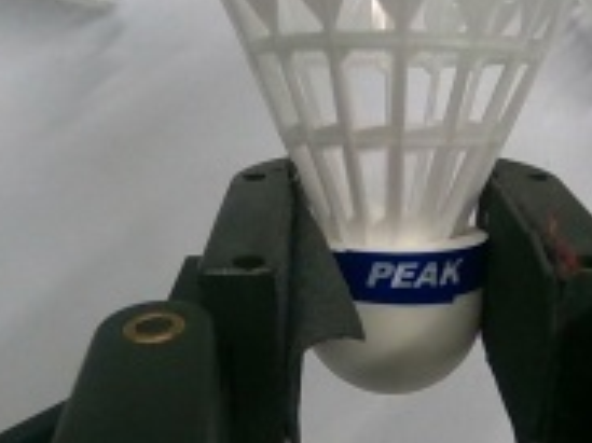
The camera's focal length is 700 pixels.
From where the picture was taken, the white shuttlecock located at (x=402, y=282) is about 86 millimetres away.
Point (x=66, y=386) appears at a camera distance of 159 millimetres.
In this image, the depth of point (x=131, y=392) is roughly 64 millimetres.
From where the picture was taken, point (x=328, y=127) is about 78 millimetres away.
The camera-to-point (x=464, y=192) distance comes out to 83 millimetres.
